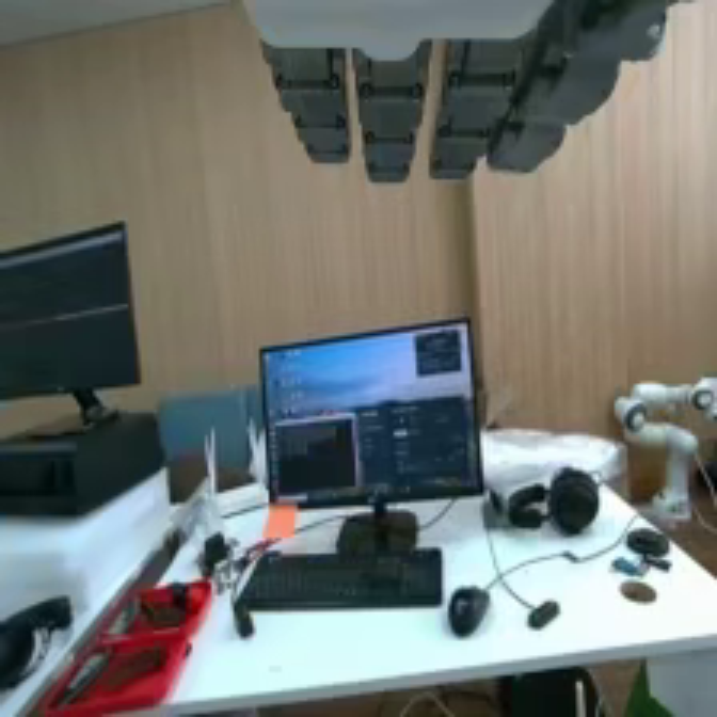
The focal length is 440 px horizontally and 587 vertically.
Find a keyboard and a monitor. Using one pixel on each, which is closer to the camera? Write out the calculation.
Keyboard: at (414, 577), depth ≈ 94.0 cm
Monitor: at (379, 420), depth ≈ 110.3 cm
Depths: 94.0 < 110.3
Closer to the camera: keyboard
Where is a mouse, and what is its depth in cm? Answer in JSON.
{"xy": [468, 606], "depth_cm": 80.7}
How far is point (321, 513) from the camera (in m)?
1.291
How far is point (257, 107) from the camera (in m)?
2.780
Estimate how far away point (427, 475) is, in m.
1.080
